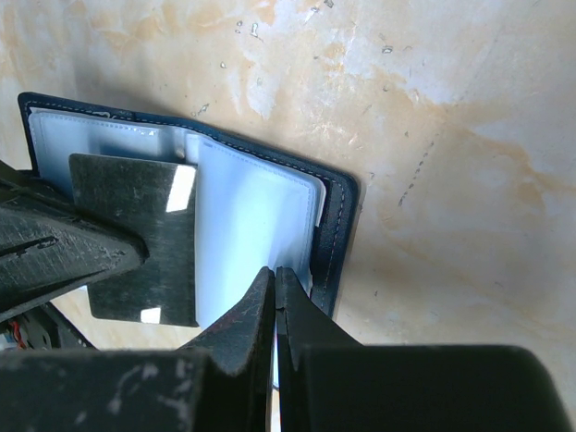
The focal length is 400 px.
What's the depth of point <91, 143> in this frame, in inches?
6.6 inches from the camera.
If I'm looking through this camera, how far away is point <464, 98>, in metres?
The camera is 0.100 metres from point <464, 98>.
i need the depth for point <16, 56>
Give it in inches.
The camera is 9.3 inches from point <16, 56>.
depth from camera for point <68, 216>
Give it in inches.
Point <68, 216> sits about 6.6 inches away.
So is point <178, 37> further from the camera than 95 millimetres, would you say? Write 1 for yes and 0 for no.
1
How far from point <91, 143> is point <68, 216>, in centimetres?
Best guess: 3.2 centimetres.
